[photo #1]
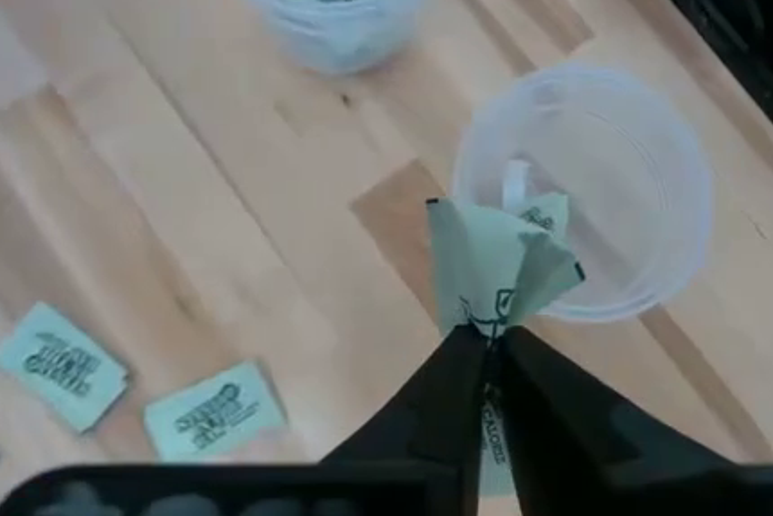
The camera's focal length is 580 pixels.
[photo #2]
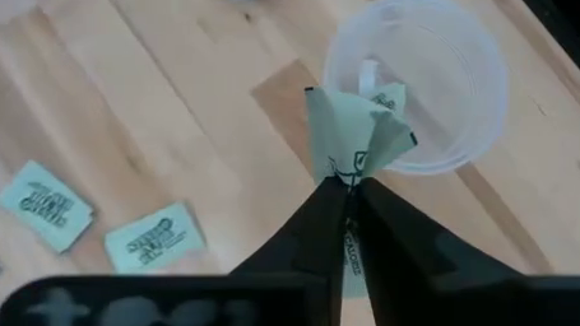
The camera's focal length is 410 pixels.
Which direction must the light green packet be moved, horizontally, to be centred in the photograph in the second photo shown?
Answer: Right
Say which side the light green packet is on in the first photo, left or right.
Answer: Left
